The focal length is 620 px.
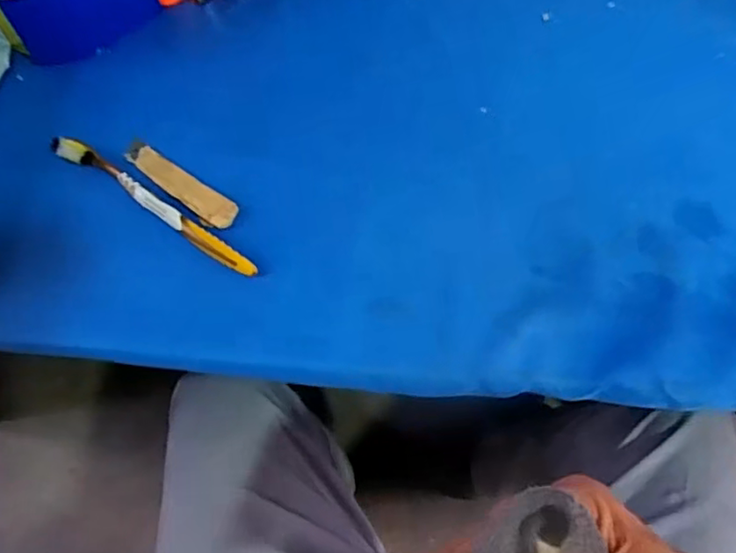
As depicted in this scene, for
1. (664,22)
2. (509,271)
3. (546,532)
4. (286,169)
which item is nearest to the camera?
(546,532)

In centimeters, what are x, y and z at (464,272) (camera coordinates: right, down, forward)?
(6.4, -0.1, 41.0)

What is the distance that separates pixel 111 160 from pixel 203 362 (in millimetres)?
180

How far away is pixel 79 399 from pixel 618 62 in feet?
3.121

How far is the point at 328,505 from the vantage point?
48.7 centimetres

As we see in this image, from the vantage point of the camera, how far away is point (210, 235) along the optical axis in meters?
0.427

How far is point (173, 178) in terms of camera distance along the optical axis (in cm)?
45.5

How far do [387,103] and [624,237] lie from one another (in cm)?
20.4

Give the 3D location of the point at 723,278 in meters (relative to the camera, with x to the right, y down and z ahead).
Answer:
(0.232, 0.002, 0.404)

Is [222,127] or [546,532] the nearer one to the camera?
[546,532]

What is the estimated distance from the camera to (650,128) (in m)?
0.475

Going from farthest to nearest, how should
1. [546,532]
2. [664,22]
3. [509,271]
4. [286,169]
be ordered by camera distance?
[664,22], [286,169], [509,271], [546,532]

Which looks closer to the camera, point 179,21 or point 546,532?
point 546,532

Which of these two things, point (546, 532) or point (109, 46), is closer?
point (546, 532)

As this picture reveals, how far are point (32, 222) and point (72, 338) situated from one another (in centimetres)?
10.9

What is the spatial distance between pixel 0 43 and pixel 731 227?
1.879ft

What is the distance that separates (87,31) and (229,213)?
219 mm

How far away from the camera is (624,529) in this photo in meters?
0.265

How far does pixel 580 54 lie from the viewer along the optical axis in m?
0.508

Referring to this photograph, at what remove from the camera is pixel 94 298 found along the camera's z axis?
411mm

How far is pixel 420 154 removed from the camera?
18.31 inches

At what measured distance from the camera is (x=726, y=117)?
0.476 meters

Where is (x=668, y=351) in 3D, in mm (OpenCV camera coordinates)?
(187, 48, 382)
